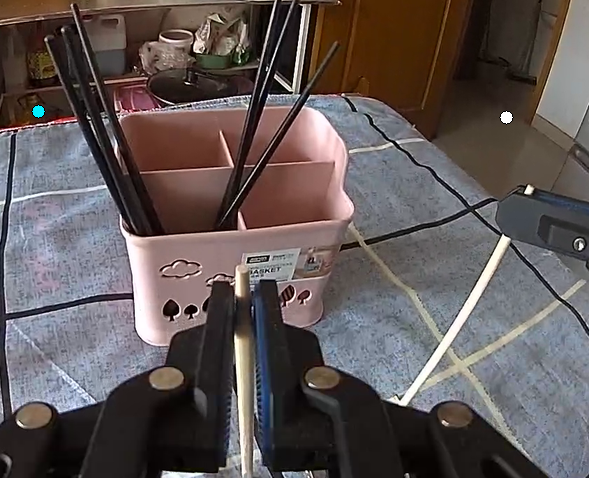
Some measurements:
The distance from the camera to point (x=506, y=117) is 265 cm.
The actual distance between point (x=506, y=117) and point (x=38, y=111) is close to 279 cm.
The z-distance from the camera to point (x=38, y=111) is 128 cm.
